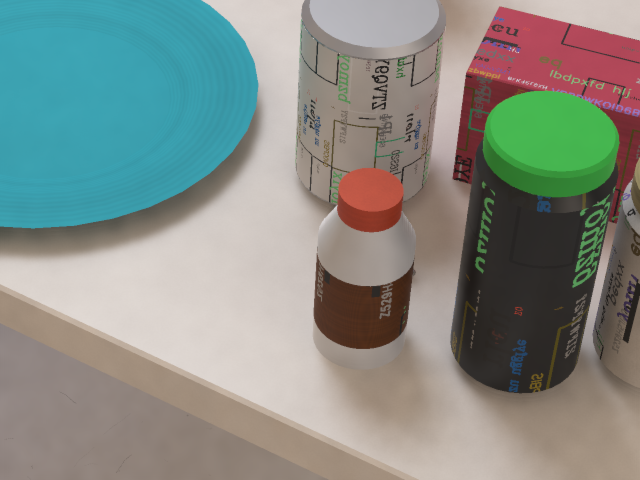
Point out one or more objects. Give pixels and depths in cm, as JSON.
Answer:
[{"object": "bottle", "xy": [364, 272], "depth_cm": 77.7}, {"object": "jar", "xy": [533, 240], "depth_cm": 73.9}]

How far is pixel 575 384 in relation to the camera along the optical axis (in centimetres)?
82.2

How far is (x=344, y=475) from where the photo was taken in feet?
2.624

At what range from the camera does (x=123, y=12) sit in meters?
1.010

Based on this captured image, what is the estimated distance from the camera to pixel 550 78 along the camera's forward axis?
2.865ft

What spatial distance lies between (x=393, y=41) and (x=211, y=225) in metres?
0.143

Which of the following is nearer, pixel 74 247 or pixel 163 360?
pixel 163 360

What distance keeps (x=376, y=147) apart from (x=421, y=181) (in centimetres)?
5.0

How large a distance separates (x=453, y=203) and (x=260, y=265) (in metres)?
0.116

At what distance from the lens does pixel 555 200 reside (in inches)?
28.61

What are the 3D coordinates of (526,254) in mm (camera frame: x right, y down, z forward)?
(92, 6, 745)

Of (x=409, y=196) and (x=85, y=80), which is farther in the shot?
(x=85, y=80)

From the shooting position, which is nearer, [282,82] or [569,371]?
[569,371]

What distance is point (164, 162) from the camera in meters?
0.911

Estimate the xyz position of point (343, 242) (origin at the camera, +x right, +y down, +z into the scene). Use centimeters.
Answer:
(1.1, 0.1, 77.6)

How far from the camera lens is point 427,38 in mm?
839

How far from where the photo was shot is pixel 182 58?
982mm

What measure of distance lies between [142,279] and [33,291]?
0.182 feet
